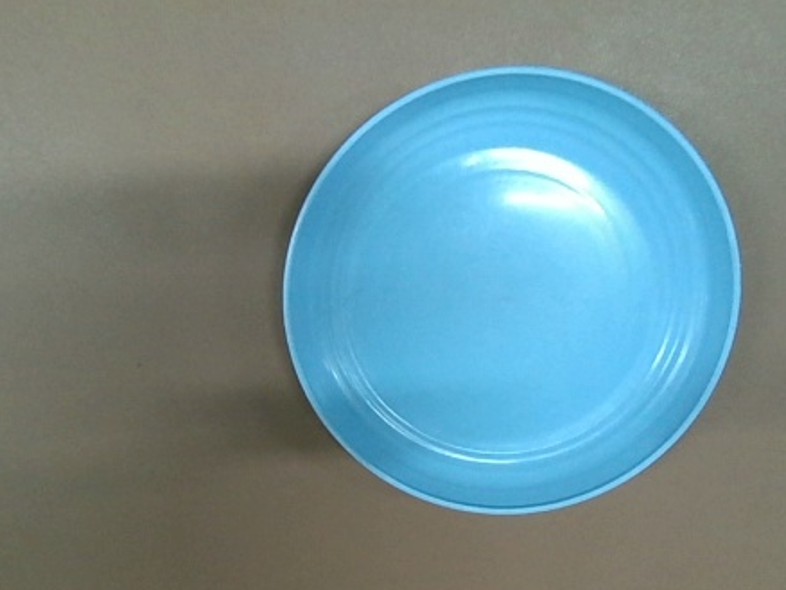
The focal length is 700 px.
Is the width of the blue plate @ (514, 262) above 9 centimetres? Return JSON.
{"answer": true}

